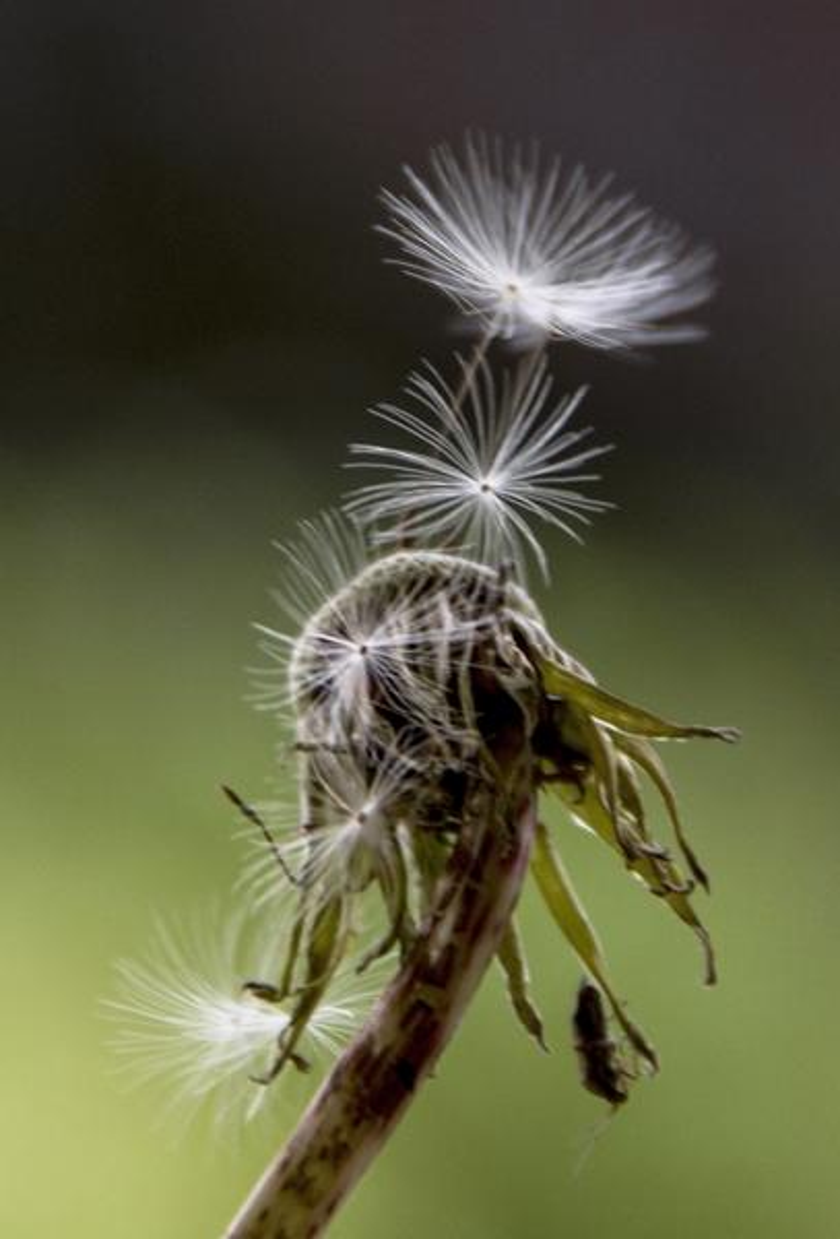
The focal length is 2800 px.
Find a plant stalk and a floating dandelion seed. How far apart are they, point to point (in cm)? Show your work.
Plant stalk: pixel (407, 1010), depth ~ 8.7 cm
Floating dandelion seed: pixel (545, 250), depth ~ 11.0 cm
Offset across the image ~ 2.7 cm
Depth offset = 11.0 - 8.7 = 2.3 cm
Distance = sqrt(offset across the image**2 + depth offset**2) = sqrt(2.7**2 + 2.3**2) = 3.5 cm
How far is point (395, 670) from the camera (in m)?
0.090
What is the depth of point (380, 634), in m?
0.090
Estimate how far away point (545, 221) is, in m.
0.113
